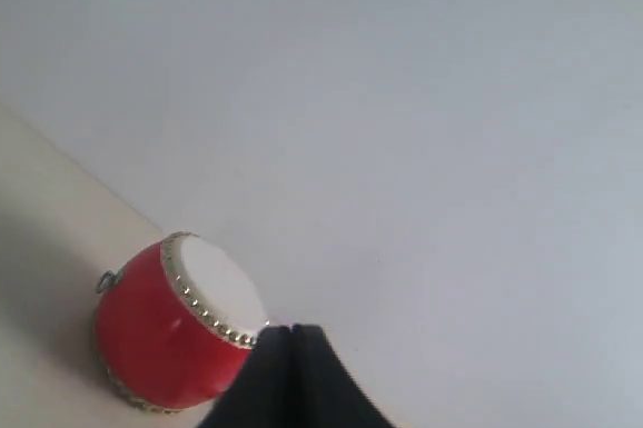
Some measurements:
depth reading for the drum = 16 in
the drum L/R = left
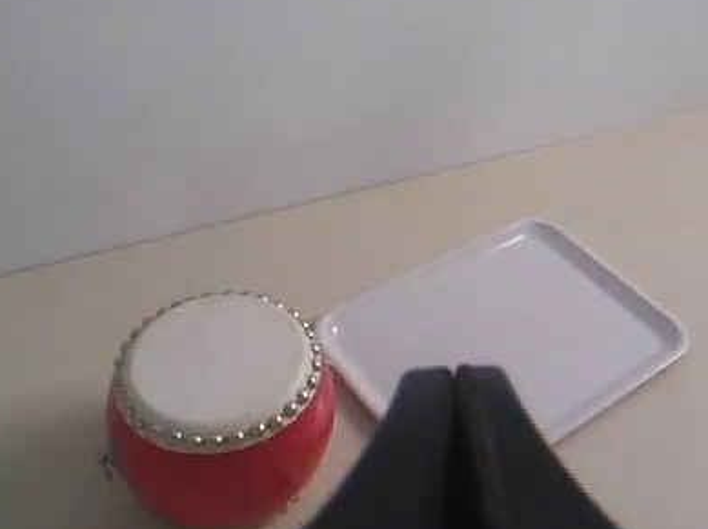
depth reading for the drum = 21 in
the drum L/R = left
